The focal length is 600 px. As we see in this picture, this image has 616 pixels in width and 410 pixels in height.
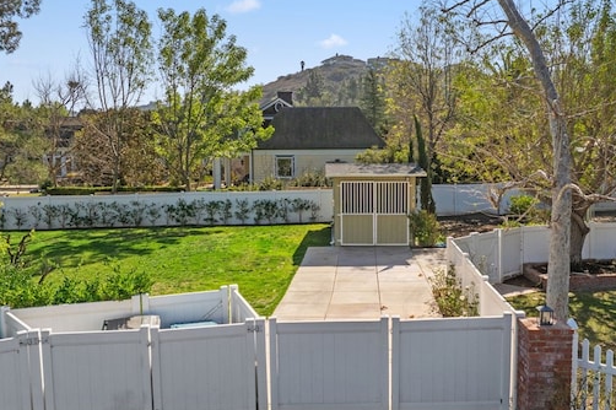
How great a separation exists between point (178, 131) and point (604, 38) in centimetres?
1854

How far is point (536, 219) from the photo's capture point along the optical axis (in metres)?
15.7

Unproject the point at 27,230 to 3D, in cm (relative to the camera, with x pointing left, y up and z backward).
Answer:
(1058, -96, -2276)

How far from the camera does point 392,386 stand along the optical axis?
5.91m

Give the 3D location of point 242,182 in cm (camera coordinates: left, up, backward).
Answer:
(380, 131, -3491)

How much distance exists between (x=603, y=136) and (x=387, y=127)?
31.4 meters

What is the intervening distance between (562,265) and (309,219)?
16.3 metres

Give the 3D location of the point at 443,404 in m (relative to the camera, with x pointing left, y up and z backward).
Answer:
(-1.35, -1.99, -5.93)

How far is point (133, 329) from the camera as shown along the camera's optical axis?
628 centimetres

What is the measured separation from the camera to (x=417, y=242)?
17.4 metres

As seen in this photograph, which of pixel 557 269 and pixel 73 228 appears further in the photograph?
pixel 73 228

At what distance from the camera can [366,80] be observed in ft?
209

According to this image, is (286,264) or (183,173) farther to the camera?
(183,173)

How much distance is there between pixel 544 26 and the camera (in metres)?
12.3

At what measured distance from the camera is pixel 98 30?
2526 centimetres

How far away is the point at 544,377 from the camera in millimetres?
5605

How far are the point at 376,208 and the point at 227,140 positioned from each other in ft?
39.8

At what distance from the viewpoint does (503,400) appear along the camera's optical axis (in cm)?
595

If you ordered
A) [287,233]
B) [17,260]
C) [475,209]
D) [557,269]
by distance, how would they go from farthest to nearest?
[475,209] → [287,233] → [17,260] → [557,269]

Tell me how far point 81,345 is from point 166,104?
72.9 feet

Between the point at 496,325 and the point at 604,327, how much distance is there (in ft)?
16.0

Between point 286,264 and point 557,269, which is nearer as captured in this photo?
point 557,269

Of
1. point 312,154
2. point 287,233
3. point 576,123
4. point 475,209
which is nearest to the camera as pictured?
point 576,123
